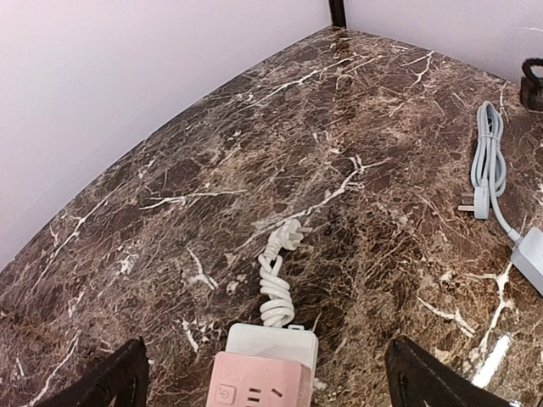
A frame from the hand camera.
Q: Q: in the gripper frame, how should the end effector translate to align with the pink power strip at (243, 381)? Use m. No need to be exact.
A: left by 0.02, down by 0.08
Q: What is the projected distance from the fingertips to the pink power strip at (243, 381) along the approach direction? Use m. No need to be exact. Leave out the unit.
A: 0.04
